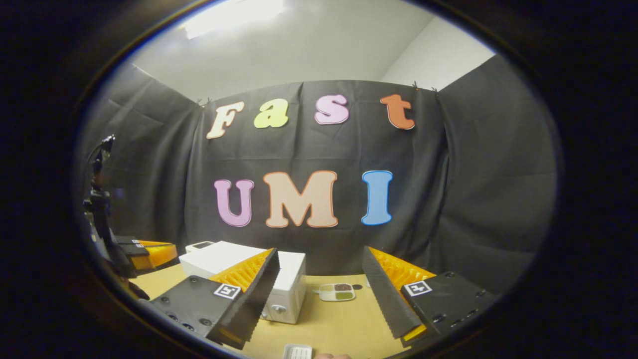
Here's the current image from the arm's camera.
The distance between the camera and the point at 245,146 comes out to 83.2 cm.
Along the camera's viewing axis, the point at 318,128 is 82.3 cm out.
The depth of the point at 403,217 is 74.5 cm.
